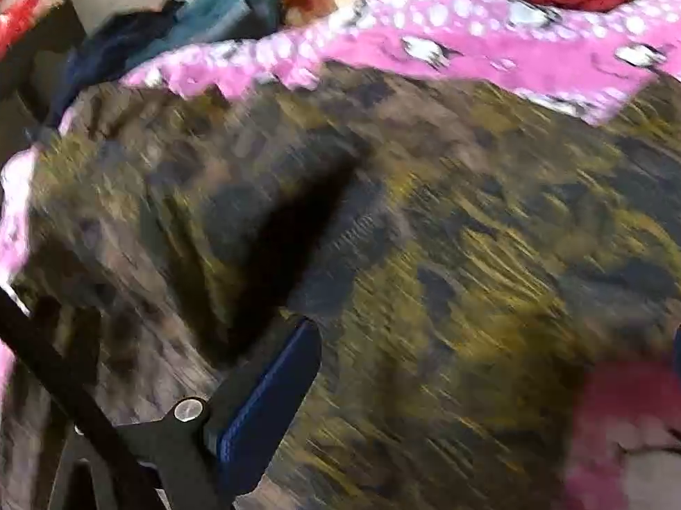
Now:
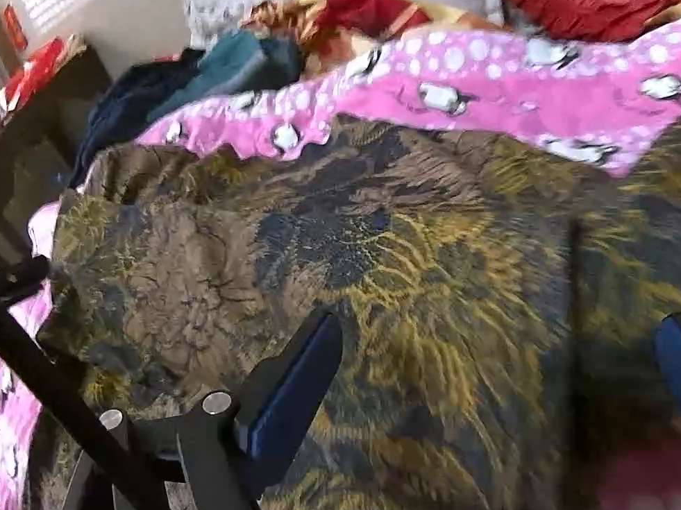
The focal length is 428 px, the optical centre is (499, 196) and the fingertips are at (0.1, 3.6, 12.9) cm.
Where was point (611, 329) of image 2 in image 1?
[588, 251]
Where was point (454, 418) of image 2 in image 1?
[438, 332]
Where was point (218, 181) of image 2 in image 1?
[203, 119]
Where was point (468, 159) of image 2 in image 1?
[452, 101]
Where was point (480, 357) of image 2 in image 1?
[465, 268]
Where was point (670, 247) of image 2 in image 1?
[645, 182]
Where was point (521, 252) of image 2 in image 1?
[505, 181]
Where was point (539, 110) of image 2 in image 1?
[518, 68]
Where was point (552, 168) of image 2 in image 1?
[533, 113]
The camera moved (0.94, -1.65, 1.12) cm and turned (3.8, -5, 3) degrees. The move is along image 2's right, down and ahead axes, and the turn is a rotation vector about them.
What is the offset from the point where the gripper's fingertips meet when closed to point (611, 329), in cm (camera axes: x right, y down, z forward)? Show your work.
Same point in image 1: (588, 251)
Lens distortion: too large to triangulate
Depth ~ 13.6 cm
Right of the camera ~ 3.8 cm
Down from the camera ~ 4.5 cm
Offset = (right, down, depth) - fingertips = (3.8, 4.5, 13.6) - (0.1, 3.6, 12.9) = (3.7, 0.9, 0.7) cm
Between the fingers? maybe
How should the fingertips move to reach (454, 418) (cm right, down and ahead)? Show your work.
Same point in image 1: (438, 332)
Lens distortion: too large to triangulate
Depth ~ 13.5 cm
Right of the camera ~ -1.6 cm
Down from the camera ~ 7.8 cm
Offset = (right, down, depth) - fingertips = (-1.6, 7.8, 13.5) - (0.1, 3.6, 12.9) = (-1.7, 4.2, 0.6) cm
Between the fingers? no
